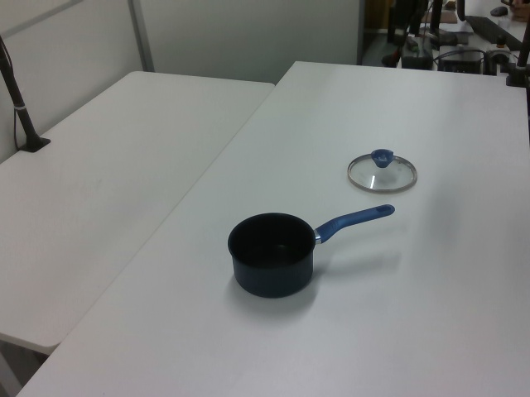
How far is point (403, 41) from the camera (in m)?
1.030
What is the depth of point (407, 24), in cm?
100.4
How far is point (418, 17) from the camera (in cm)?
108.2
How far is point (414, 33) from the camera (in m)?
1.102
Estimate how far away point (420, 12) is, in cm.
106.9
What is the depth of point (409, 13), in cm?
100.5
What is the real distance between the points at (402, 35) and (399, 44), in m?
0.019
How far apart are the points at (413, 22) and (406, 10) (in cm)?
12.7
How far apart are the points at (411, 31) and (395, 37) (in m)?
0.101
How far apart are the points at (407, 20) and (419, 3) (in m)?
0.041
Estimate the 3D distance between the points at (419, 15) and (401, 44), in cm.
10.4
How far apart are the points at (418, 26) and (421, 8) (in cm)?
4.4
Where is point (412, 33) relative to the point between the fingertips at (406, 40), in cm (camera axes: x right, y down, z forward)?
2.3, -2.4, 3.0
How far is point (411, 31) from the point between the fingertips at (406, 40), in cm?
4.5
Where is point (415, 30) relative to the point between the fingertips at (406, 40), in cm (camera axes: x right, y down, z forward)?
2.6, -2.9, 2.3
